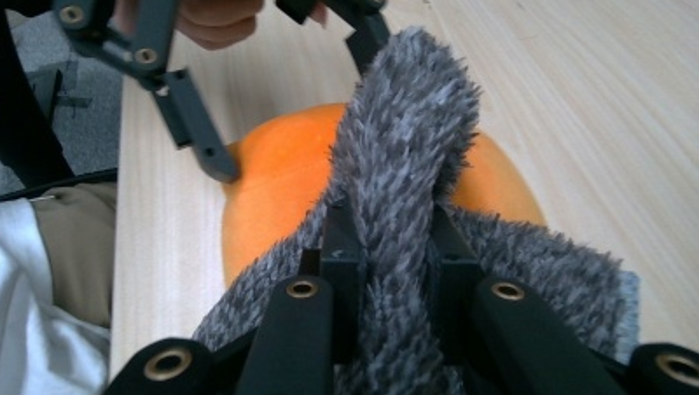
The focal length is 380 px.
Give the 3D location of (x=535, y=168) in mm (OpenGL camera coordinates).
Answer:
(122, 19, -250)

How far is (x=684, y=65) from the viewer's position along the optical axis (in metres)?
0.309

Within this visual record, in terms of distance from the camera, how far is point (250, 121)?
0.266 metres

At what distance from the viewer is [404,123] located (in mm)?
89

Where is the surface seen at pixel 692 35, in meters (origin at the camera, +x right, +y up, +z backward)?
(0.294, 0.138, -0.330)

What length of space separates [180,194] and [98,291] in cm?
12.7

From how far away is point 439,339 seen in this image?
72 millimetres

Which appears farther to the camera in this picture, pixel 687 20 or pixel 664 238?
pixel 687 20

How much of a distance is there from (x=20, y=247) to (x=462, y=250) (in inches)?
13.46

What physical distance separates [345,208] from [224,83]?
0.233m

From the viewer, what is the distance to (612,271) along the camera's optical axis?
0.094 m

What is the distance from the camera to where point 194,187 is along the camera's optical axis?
23.5 centimetres

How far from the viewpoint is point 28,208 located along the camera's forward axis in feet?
1.022

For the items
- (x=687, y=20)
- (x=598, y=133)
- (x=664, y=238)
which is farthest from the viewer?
(x=687, y=20)

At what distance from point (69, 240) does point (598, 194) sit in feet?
1.255

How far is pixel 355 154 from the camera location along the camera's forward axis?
8.9 centimetres

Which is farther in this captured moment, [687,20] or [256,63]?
[687,20]

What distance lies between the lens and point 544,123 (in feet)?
0.890

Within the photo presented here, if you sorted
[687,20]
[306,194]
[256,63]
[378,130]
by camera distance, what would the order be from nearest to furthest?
[378,130] < [306,194] < [256,63] < [687,20]

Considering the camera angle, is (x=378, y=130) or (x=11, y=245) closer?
(x=378, y=130)

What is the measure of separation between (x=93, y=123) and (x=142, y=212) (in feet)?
3.744

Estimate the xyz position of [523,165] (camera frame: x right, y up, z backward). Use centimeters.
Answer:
(11.4, 2.1, -25.0)

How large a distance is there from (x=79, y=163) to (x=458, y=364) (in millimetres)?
1262
